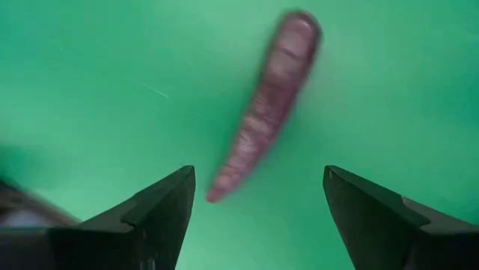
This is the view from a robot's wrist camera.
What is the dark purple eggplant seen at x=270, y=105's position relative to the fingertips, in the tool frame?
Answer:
1.3 centimetres right, 1.3 centimetres up and 8.2 centimetres forward
